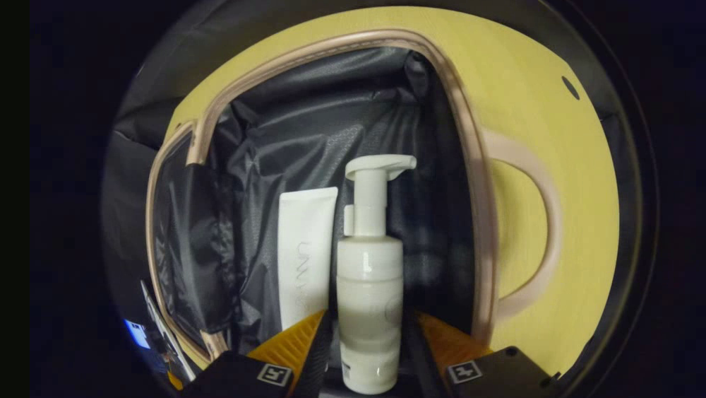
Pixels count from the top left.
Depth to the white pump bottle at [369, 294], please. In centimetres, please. Roughly 10.6 cm.
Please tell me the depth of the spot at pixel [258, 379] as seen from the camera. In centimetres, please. Roughly 5.3 cm.
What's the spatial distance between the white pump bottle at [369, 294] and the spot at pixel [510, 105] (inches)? Roughly 10.0 in.
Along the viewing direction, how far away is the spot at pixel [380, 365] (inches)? Roughly 3.9 in.
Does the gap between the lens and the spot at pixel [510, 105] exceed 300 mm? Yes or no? No.
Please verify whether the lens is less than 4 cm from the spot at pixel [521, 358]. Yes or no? No.
